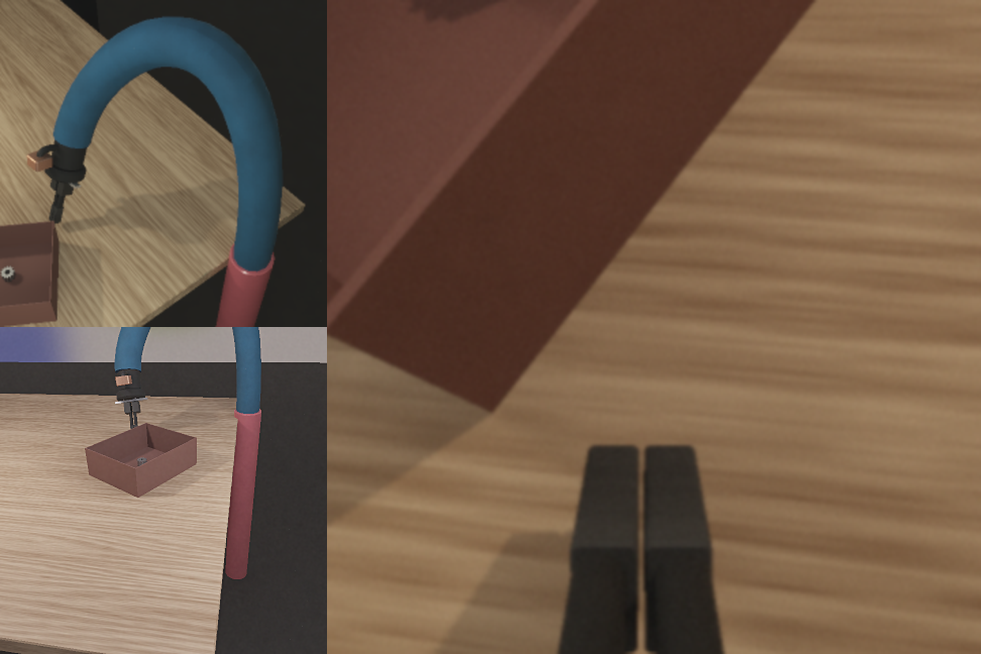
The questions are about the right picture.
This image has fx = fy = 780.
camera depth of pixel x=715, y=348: 175 millimetres.
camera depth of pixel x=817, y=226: 179 millimetres.
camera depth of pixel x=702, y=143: 187 millimetres.
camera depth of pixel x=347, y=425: 180 millimetres.
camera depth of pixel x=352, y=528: 174 millimetres.
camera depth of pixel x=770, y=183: 183 millimetres.
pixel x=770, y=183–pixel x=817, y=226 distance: 15 millimetres.
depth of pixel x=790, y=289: 176 millimetres.
